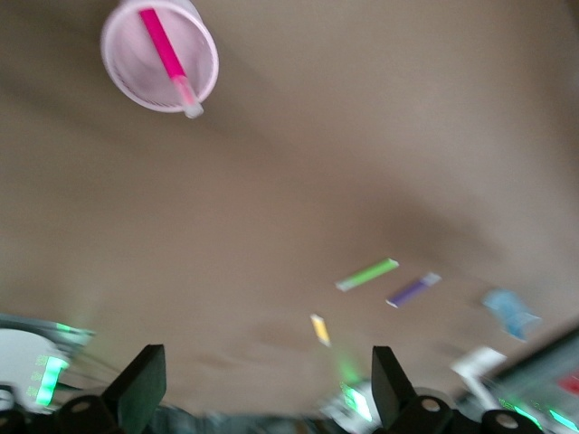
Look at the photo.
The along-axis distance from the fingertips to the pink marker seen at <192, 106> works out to 17.0 cm.
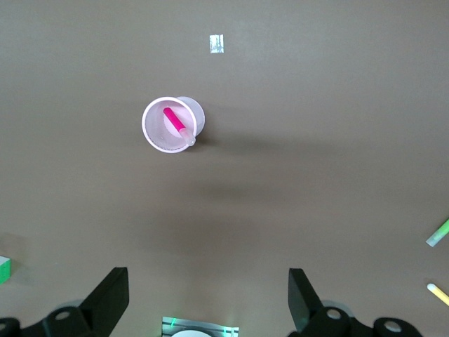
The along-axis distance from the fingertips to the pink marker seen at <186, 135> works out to 28.8 cm.
